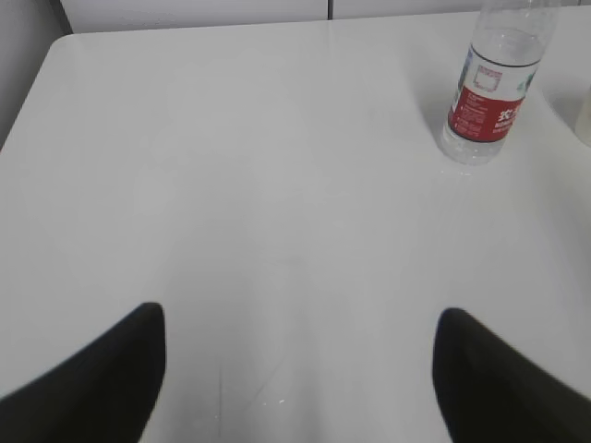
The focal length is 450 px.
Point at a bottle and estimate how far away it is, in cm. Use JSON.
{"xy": [491, 97], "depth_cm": 39.4}
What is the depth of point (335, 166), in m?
0.464
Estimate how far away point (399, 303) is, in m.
0.362
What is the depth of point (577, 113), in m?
0.509
